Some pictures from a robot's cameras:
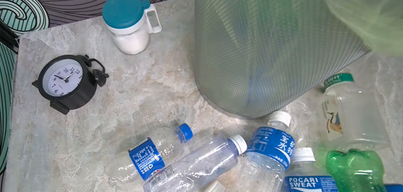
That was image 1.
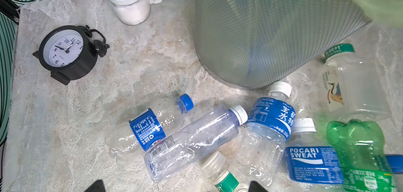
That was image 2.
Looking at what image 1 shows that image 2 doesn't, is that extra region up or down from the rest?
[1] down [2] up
2
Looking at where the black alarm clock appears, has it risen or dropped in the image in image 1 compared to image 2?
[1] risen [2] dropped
2
